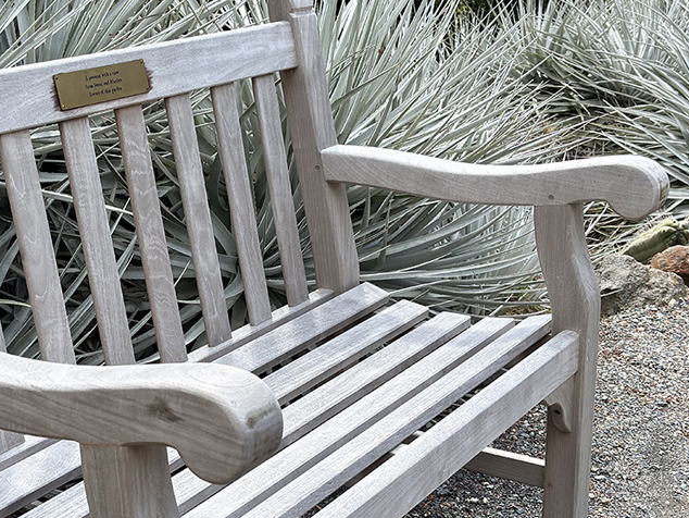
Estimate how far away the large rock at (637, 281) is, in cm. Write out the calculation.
Edges: (600, 307), (688, 289)
Physical size ~ 31.3 cm
Size in the image = sqrt((688 - 600)**2 + (307 - 289)**2) = 90 px
Focal length ~ 1060 px
Depth = focal length * physical size / size in the image = 1060 * 31.3 / 90 = 368.6 cm
